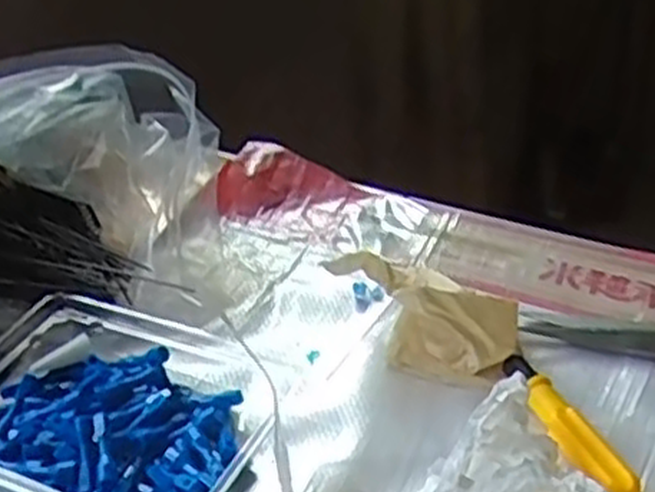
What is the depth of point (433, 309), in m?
0.449
